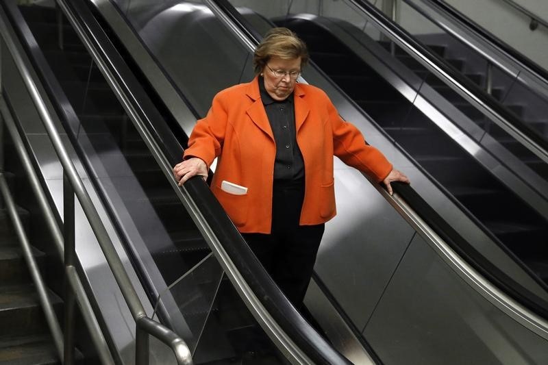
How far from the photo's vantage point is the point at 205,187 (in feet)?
7.73

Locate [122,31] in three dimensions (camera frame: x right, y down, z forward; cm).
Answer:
(-104, -103, 495)

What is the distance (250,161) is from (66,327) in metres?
1.13

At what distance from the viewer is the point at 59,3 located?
3900 mm

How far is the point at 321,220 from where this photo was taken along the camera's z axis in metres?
2.71

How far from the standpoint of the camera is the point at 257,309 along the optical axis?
6.61 ft

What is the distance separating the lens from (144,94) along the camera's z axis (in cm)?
298

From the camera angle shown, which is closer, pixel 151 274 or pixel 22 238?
pixel 151 274

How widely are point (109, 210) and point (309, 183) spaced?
877 millimetres

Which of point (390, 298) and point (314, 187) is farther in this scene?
point (390, 298)

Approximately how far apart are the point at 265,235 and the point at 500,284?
85cm

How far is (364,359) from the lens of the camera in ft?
10.5

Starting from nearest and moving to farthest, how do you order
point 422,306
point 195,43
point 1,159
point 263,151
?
point 263,151 → point 422,306 → point 1,159 → point 195,43

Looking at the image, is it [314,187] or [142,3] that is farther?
[142,3]

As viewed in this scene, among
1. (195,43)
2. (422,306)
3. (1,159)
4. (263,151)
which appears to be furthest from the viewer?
(195,43)

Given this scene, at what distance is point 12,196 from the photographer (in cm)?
391

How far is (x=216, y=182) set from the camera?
266cm

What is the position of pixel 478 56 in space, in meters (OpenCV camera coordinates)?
(1.53, -0.95, 5.41)

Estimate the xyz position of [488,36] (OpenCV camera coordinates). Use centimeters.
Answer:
(154, -105, 517)

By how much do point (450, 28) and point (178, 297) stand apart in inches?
161

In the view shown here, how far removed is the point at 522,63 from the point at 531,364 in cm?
250

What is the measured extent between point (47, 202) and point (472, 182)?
90.5 inches

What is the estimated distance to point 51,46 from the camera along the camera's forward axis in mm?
3928
